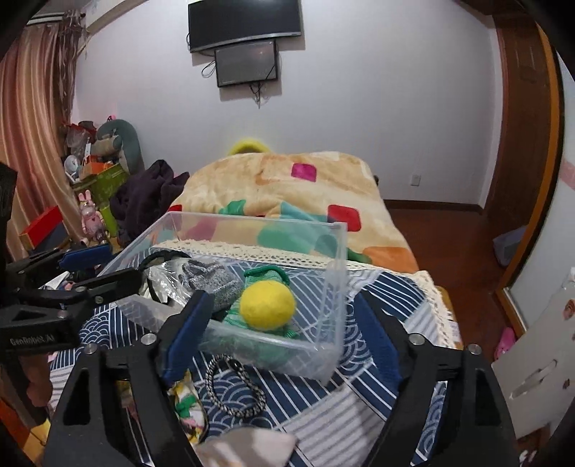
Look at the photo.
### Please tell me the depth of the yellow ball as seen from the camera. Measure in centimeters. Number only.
17.2

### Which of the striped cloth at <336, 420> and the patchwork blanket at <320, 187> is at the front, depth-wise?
striped cloth

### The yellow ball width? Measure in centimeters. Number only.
4.5

